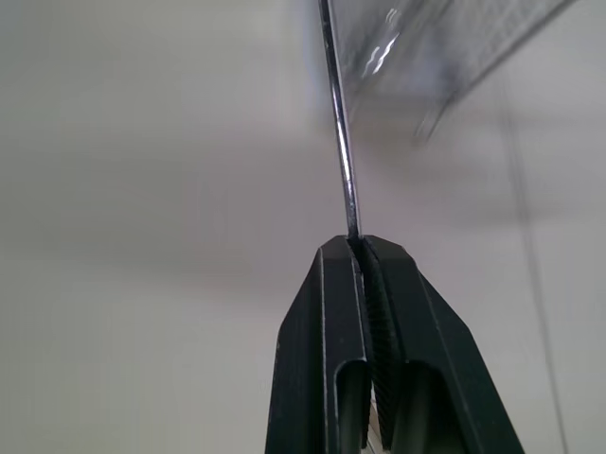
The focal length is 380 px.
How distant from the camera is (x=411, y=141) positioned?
0.699 ft

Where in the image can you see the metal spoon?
(340,142)

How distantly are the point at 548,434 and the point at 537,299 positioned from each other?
74mm

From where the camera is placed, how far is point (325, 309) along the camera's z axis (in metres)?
0.065

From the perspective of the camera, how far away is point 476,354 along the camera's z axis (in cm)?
6.1

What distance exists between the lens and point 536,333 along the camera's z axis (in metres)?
0.217

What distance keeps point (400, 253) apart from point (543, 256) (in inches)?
8.21

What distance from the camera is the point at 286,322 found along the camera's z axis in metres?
0.069

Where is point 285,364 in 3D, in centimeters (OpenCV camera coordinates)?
(-0.2, 2.2, 6.1)

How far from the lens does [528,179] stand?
251 mm

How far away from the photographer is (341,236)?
0.091 m

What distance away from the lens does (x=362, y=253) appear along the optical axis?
0.271 feet

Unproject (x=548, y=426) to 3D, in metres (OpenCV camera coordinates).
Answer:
(0.139, 0.110, 0.204)

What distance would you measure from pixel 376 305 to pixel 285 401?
2.4cm
